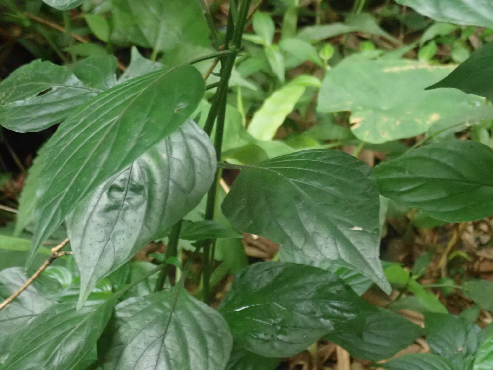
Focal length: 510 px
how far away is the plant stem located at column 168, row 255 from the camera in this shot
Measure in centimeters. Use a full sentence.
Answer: Relative to the camera, the plant stem located at column 168, row 255 sits at a depth of 28.9 centimeters.
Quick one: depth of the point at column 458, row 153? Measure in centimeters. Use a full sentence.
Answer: The camera sees the point at column 458, row 153 at a depth of 26.7 centimeters.
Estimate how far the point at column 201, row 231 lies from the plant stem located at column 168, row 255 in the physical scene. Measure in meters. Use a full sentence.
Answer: A string stretched from the plant stem located at column 168, row 255 to the point at column 201, row 231 would measure 0.030 meters.
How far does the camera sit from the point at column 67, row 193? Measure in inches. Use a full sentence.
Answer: The distance between the lens and the point at column 67, row 193 is 7.1 inches.
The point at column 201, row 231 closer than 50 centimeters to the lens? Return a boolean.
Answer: True
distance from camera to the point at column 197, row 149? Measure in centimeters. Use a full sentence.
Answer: Relative to the camera, the point at column 197, row 149 sits at a depth of 23.2 centimeters.
